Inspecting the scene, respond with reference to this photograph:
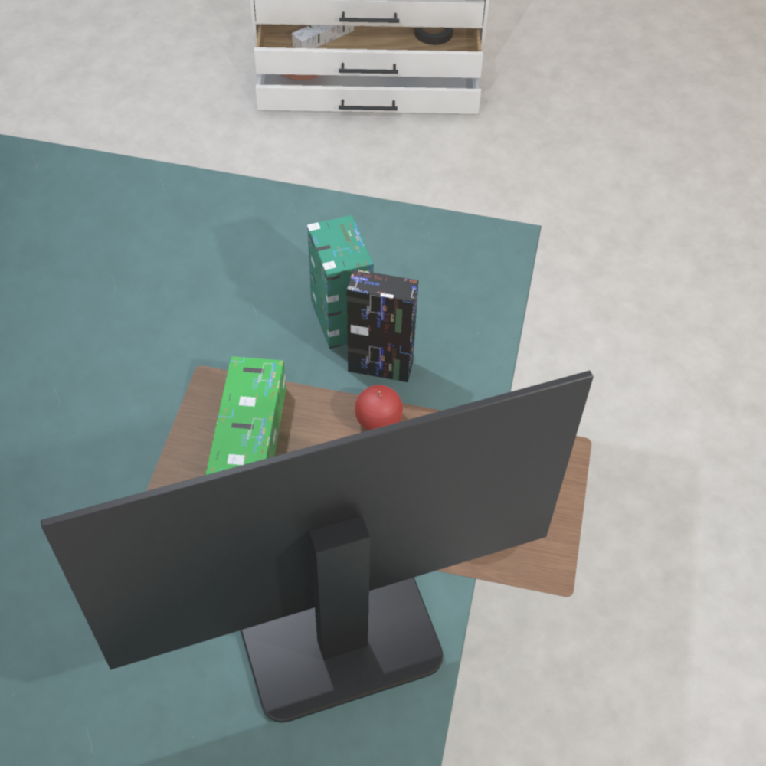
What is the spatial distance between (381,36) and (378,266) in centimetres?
157.9

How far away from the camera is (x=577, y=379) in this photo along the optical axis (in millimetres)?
1014

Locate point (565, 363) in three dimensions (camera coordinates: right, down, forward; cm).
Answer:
(41.7, -4.5, 248.1)

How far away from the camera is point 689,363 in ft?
8.16

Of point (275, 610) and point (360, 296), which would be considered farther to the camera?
point (360, 296)

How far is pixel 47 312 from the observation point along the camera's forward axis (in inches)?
62.51

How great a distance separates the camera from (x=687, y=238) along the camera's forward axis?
2.72 m

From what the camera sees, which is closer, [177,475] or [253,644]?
[253,644]

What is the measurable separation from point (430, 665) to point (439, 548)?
0.16 metres

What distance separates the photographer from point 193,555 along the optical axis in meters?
1.03

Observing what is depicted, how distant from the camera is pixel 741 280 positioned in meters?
2.64

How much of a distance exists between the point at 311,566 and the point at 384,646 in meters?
0.21

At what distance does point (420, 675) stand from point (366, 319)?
1.513ft

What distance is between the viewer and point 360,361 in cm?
150.9

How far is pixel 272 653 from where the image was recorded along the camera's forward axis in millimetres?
1274

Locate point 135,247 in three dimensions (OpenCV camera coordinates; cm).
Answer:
(-38.0, -20.7, 166.7)

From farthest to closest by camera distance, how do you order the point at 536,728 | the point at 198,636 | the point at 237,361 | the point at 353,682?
the point at 536,728, the point at 237,361, the point at 353,682, the point at 198,636

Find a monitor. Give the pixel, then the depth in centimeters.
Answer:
(319, 546), 105.7 centimeters
